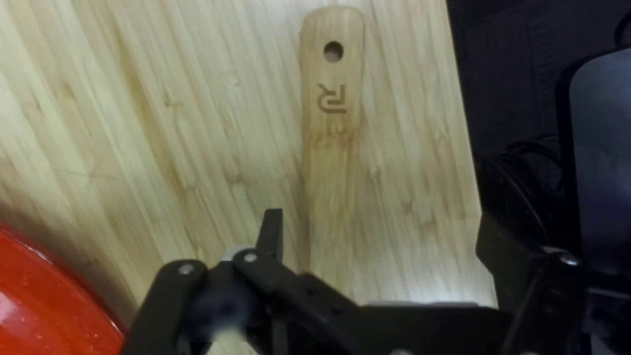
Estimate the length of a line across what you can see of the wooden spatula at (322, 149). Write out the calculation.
Physical size ~ 2.4 cm
Edges: (302, 149), (359, 149)
Size in the image = 359 - 302 = 57 px
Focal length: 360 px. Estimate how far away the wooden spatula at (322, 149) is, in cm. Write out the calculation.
Distance = focal length * physical size / size in the image = 360 * 2.4 / 57 = 15.2 cm
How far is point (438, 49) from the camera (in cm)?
14.8
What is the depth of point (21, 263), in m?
0.15
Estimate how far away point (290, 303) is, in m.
0.09
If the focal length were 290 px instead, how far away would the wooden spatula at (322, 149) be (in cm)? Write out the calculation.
Distance = focal length * physical size / size in the image = 290 * 2.4 / 57 = 12.2 cm
